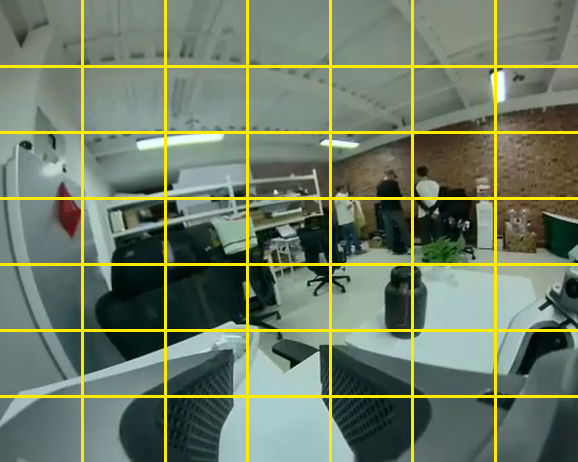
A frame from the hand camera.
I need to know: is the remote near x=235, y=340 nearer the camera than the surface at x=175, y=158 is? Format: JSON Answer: {"value": true}
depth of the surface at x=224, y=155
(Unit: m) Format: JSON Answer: {"value_m": 3.55}
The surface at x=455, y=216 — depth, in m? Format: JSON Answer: {"value_m": 2.91}
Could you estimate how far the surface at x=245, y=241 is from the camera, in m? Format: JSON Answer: {"value_m": 1.45}
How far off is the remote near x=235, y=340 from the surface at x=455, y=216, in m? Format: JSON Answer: {"value_m": 4.10}
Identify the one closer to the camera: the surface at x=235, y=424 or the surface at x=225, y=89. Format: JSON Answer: {"value": "surface at x=235, y=424"}
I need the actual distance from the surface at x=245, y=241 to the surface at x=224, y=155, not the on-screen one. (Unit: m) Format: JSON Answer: {"value_m": 2.76}
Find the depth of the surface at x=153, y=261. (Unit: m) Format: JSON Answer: {"value_m": 0.57}
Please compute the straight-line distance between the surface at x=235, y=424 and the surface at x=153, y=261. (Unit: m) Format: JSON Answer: {"value_m": 0.56}
